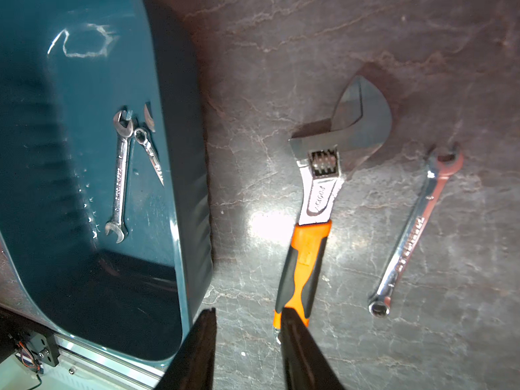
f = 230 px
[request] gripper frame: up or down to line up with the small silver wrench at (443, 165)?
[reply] up
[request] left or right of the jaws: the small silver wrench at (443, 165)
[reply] right
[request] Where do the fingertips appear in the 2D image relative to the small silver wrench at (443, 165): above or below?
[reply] below
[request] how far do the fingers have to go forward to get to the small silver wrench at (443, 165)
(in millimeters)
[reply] roughly 61 millimeters
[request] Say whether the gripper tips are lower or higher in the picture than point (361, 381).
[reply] higher
